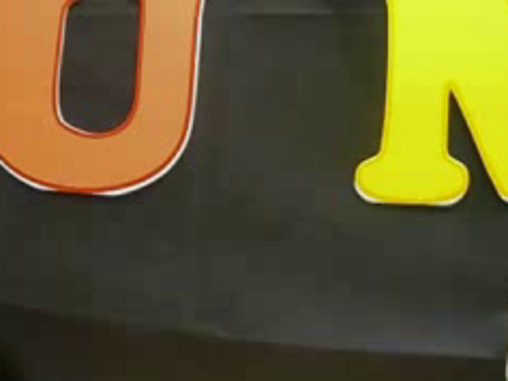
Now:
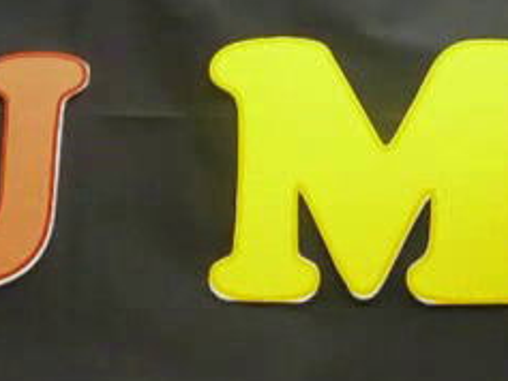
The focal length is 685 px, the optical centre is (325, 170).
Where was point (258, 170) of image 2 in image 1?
[407, 67]
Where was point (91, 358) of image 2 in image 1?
[230, 265]
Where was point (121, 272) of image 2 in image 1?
[262, 175]
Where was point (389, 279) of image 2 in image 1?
out of view
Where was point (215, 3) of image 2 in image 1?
out of view
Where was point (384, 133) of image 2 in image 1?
out of view
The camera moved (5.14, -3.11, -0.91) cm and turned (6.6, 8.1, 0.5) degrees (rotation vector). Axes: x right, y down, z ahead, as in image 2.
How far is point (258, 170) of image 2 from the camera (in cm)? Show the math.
Match in image 1: (407, 67)
Lens distortion: too large to triangulate
Depth by eye ≈ 63.7 cm
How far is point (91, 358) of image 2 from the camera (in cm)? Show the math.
Match in image 1: (230, 265)
Lens distortion: too large to triangulate
Depth by eye ≈ 63.1 cm
